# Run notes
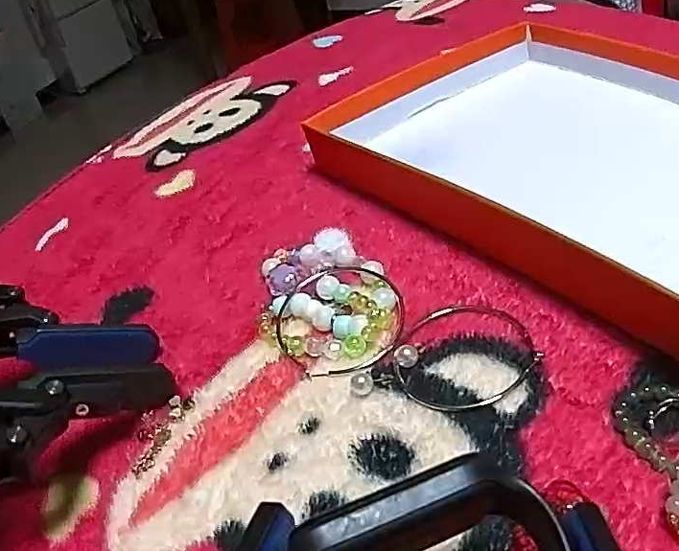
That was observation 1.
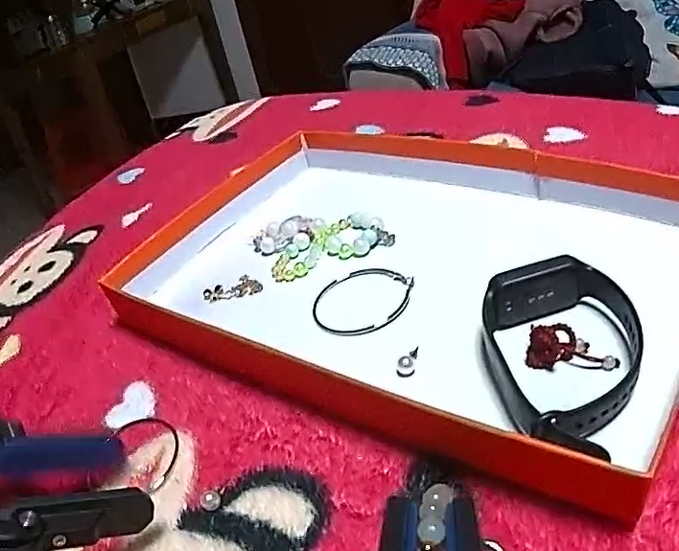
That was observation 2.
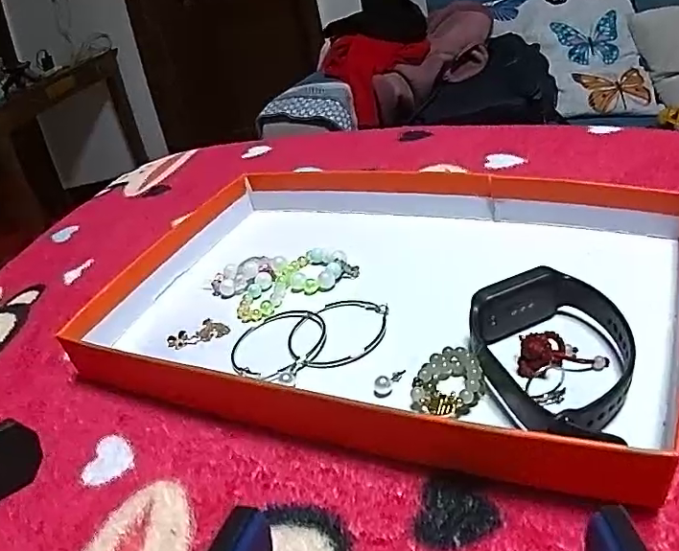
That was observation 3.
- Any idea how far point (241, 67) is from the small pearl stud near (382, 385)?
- 247.3 cm
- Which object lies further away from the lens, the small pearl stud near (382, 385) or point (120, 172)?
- point (120, 172)
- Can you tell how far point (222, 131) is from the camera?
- 266.4 cm
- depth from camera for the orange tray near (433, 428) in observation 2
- 19.1 cm
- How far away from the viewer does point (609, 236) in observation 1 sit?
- 22.6 cm
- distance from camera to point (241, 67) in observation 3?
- 246.7 cm
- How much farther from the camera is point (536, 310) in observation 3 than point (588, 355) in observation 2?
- 3.5 cm
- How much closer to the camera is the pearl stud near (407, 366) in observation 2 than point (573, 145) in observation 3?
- 19.4 cm
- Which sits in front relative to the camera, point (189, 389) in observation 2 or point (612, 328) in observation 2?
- point (612, 328) in observation 2
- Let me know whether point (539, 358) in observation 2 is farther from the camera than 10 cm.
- yep
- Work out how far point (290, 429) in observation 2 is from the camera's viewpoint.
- 23.4 cm
